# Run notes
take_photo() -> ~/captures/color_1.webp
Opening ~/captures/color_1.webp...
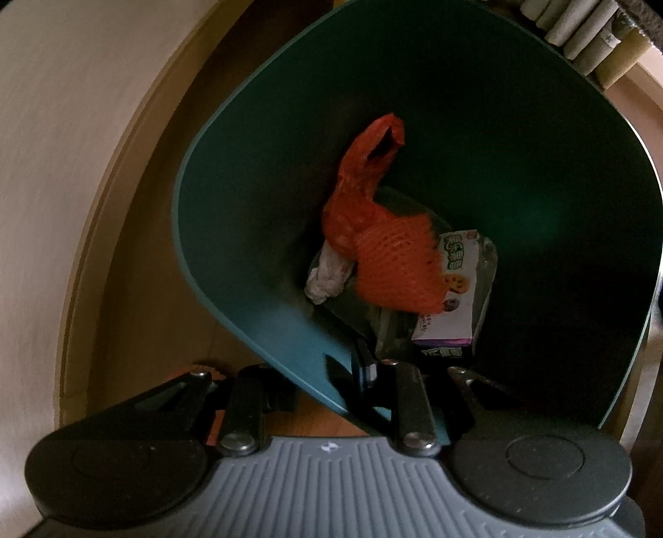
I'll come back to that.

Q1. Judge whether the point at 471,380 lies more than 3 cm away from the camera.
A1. Yes

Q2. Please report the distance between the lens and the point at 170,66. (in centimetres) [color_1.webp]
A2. 34.1 cm.

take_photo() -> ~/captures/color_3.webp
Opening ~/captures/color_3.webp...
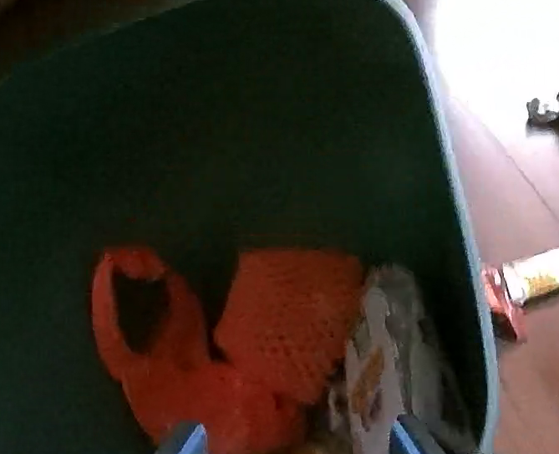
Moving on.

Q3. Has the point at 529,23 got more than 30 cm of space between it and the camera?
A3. Yes

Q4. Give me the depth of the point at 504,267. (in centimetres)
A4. Close to 40.8 cm.

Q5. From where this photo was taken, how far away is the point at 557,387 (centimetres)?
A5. Roughly 35.6 cm from the viewpoint.

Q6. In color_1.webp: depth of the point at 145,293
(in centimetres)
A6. Somewhere near 36.3 cm.

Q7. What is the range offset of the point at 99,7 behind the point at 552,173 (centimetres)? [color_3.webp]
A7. It's 30.0 cm deeper.

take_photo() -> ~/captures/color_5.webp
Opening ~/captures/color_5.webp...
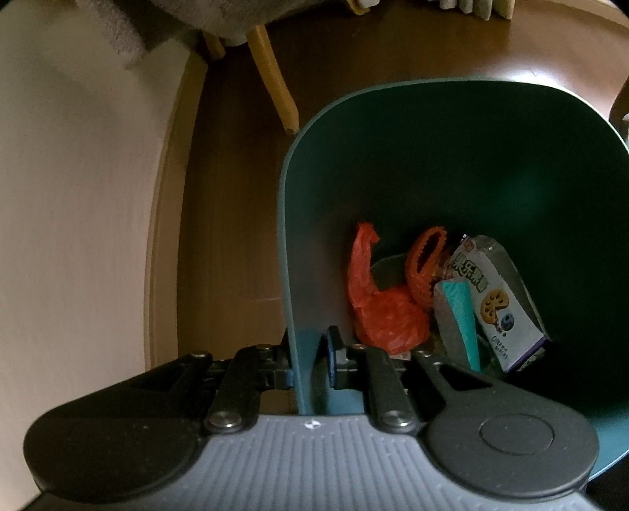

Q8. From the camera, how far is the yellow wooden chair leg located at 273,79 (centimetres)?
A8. Around 40.0 cm.

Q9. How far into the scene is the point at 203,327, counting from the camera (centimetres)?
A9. 43.1 cm or so.

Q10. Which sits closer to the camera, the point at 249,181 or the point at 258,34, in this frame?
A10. It's the point at 258,34.

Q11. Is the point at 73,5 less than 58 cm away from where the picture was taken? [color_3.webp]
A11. No

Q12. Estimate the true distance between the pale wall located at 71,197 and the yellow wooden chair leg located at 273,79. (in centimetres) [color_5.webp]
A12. Around 35.0 cm.

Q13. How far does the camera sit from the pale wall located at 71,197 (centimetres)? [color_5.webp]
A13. 30.3 cm, roughly.

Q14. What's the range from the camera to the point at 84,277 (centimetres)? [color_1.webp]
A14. Estimated at 31.6 cm.

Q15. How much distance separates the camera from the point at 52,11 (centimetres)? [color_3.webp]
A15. Roughly 77.4 cm from the viewpoint.

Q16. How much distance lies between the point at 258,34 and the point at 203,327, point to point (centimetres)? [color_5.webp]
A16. Close to 45.9 cm.

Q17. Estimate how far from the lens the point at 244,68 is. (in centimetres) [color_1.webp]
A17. The camera is 39.9 cm from the point at 244,68.

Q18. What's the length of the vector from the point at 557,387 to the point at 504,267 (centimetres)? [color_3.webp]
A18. approx 9.1 cm

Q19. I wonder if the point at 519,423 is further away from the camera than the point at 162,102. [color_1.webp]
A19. No

